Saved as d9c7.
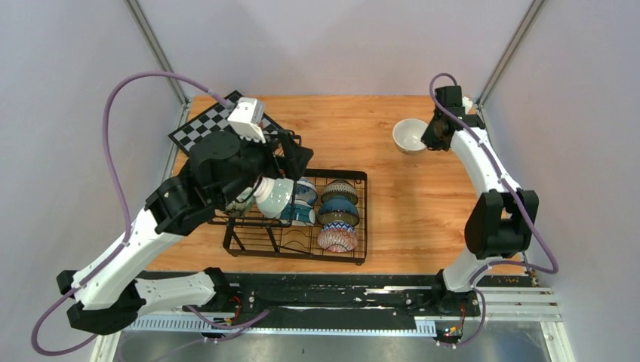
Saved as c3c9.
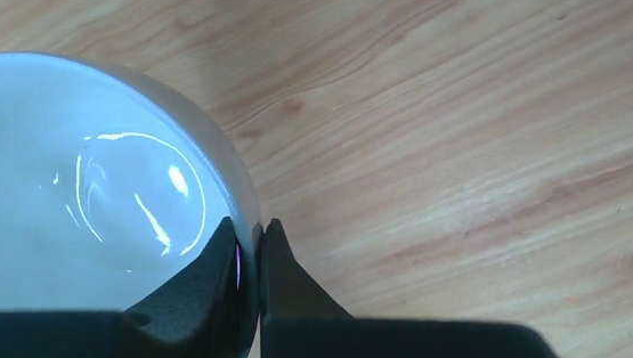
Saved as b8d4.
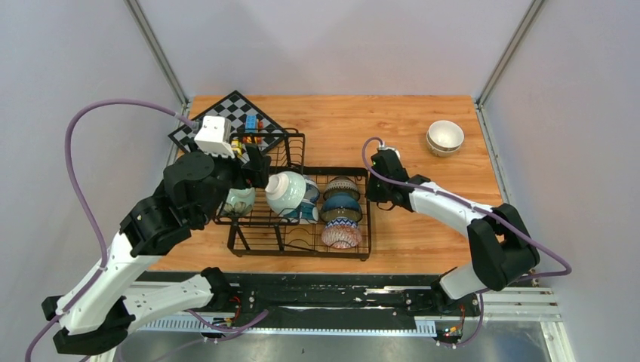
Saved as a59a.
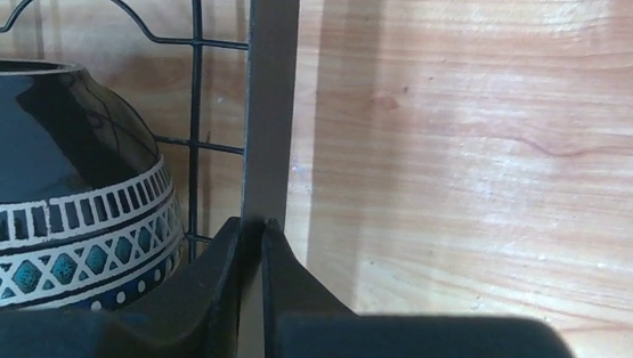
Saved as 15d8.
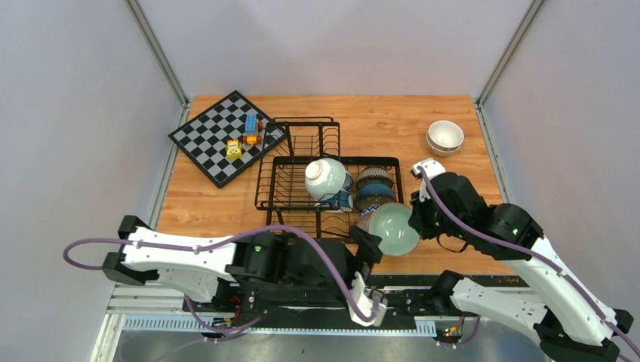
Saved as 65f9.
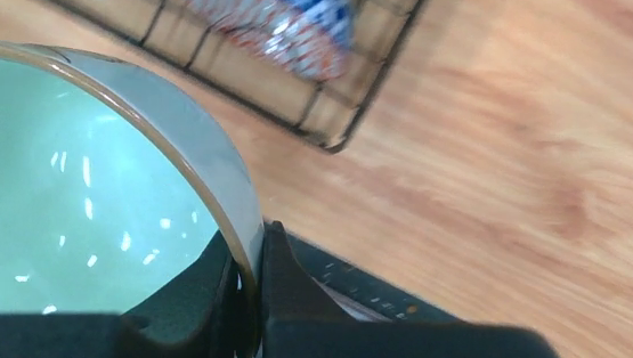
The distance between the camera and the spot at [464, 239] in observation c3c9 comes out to 30.3 centimeters.
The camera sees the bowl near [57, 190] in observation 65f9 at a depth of 16.1 centimeters.
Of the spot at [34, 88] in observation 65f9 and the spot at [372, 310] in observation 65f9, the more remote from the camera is the spot at [372, 310] in observation 65f9.
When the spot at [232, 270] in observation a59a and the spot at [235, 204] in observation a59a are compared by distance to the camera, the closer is the spot at [232, 270] in observation a59a.
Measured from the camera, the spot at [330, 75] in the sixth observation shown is 33.5 centimeters away.
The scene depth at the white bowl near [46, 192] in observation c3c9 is 16.4 centimeters.
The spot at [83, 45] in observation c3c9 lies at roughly 29.3 centimeters from the camera.
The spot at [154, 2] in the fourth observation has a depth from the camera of 18.5 centimeters.
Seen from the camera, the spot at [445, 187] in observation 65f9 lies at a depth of 38.4 centimeters.
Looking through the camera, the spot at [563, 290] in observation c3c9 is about 30.5 centimeters away.
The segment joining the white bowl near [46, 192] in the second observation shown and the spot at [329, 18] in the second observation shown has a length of 18.1 centimeters.
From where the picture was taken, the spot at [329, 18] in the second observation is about 27.8 centimeters away.
